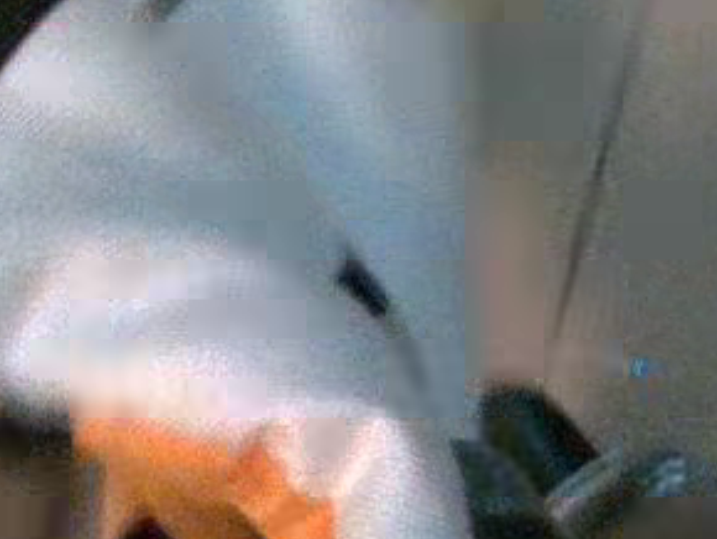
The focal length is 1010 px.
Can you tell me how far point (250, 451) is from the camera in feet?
0.22

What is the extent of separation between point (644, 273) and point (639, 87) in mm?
98

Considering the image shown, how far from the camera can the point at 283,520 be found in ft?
0.22

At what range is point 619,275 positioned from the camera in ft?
1.83

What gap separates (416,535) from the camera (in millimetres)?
63

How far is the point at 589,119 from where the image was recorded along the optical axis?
1.828ft

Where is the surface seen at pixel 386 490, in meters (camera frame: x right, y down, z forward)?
(0.002, 0.014, 0.064)

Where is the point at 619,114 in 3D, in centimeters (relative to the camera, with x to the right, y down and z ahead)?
(13.9, -8.1, 55.4)

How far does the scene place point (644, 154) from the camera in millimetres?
553

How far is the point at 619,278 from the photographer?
56.0 cm

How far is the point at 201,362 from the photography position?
2.83 inches

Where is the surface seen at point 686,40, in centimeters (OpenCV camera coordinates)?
(17.0, -11.8, 54.7)

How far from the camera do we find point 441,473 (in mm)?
67
